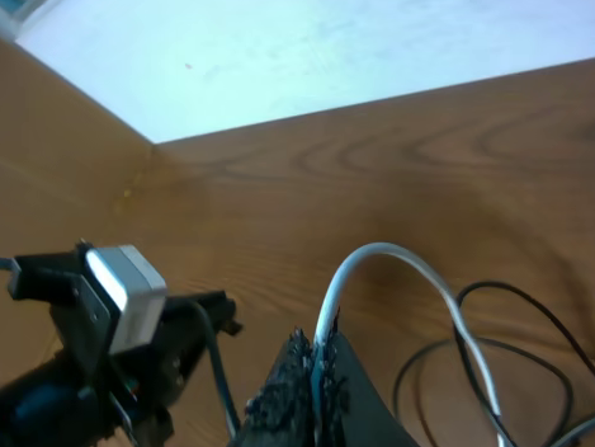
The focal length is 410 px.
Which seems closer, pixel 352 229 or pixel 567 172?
pixel 567 172

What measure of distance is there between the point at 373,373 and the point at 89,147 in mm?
806

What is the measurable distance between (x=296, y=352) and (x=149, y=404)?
0.564ft

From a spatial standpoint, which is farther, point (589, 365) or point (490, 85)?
point (490, 85)

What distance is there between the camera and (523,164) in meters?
0.45

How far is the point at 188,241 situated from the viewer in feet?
2.48

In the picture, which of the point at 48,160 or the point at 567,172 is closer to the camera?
the point at 567,172

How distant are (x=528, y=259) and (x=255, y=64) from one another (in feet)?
1.58

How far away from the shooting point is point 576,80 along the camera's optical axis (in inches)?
18.07

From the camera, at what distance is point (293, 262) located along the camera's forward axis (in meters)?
0.58

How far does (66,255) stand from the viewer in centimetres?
21.2

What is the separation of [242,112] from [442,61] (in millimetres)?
387

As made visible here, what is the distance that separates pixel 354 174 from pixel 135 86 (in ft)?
1.69

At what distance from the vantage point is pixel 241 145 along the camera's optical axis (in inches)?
31.58

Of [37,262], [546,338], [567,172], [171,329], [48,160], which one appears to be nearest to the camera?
[37,262]

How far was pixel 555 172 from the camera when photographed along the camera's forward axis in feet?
1.40

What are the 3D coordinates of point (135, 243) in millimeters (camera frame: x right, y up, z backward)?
(-340, -41, -866)

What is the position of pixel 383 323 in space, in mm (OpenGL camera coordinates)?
(97, -112, -462)

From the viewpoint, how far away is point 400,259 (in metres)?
0.49

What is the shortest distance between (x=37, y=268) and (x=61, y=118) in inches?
32.16

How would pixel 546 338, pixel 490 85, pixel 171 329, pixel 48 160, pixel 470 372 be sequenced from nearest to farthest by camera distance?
pixel 171 329 → pixel 546 338 → pixel 470 372 → pixel 490 85 → pixel 48 160

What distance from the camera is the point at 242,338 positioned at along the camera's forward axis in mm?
570

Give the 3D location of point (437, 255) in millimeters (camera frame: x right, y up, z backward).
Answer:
(157, -36, -461)
